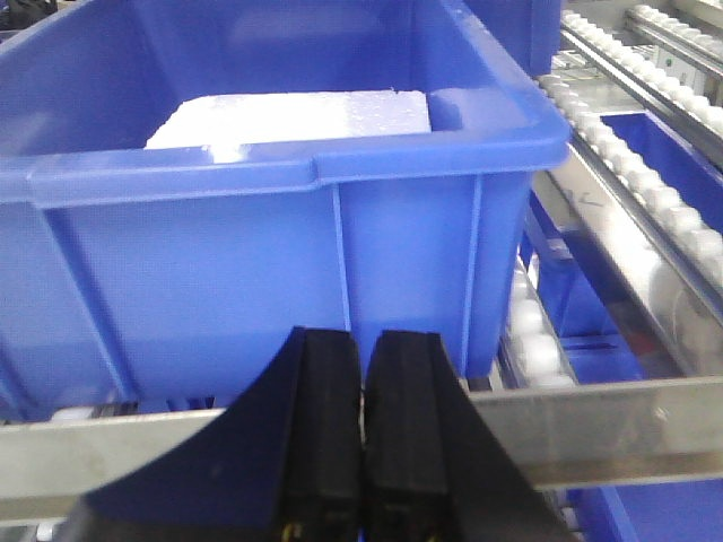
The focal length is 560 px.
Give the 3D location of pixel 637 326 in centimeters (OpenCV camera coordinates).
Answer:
(18.9, 5.3, 36.7)

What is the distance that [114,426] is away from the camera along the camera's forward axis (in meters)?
0.302

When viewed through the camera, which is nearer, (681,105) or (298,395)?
(298,395)

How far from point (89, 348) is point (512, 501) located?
0.301m

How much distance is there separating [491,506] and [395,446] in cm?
1.6

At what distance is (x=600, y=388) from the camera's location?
0.981 ft

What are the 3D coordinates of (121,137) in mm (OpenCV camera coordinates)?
(-213, -102, 527)

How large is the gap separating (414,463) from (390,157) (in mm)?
172

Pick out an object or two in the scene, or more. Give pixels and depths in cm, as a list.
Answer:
- large blue crate [284, 213]: 26.4 cm
- white foam slab [294, 120]: 50.9 cm

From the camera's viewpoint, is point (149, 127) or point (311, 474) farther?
point (149, 127)

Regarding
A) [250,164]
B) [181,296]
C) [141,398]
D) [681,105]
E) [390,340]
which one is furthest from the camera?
[681,105]

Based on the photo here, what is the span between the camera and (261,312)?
0.304m

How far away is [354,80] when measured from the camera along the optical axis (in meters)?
0.679

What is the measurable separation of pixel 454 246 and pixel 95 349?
0.210 meters

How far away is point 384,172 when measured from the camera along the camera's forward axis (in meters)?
0.239

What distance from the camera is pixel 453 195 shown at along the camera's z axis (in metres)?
0.264

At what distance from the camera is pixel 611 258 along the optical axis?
40.5 cm

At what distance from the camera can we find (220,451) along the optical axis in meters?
0.075
